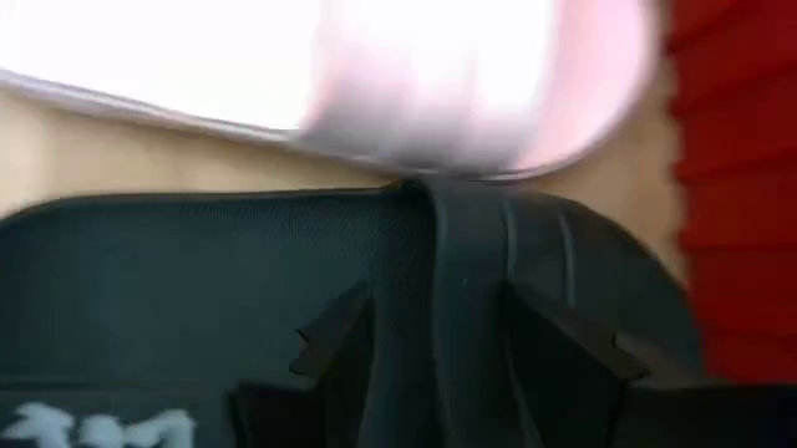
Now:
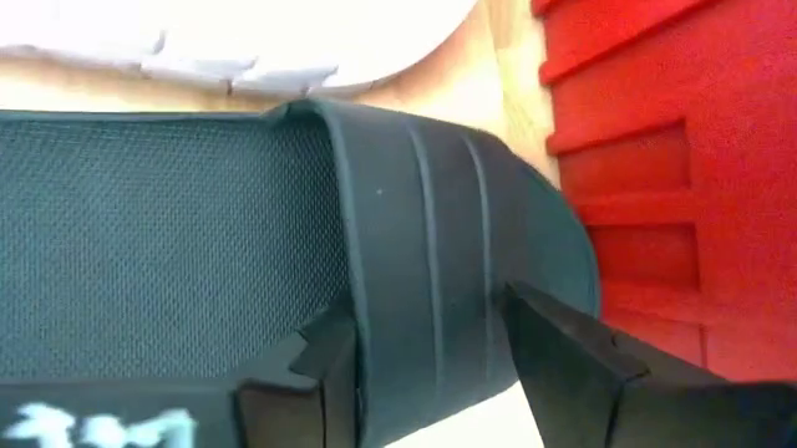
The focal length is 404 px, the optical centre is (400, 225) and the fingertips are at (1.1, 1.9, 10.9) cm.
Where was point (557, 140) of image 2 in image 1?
[688, 236]
